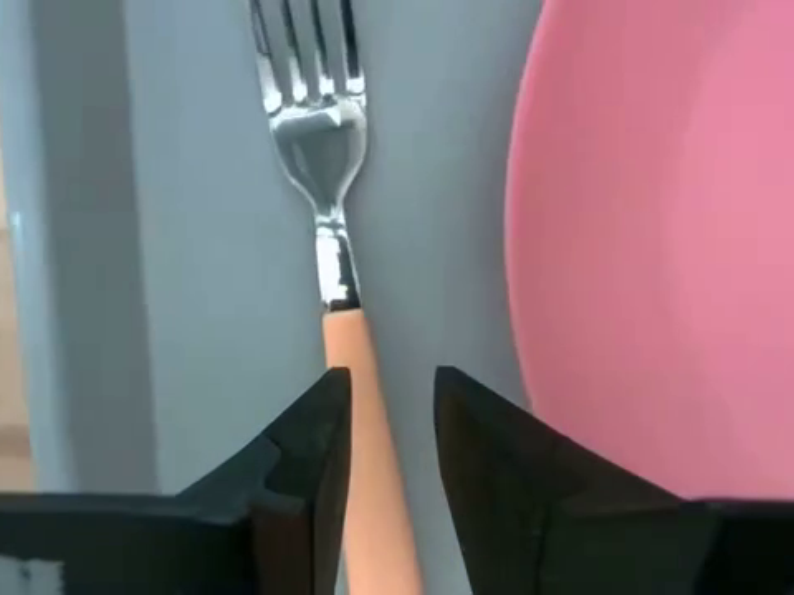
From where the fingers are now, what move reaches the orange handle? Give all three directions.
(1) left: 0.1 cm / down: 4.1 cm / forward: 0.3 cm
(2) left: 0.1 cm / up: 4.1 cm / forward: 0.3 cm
1
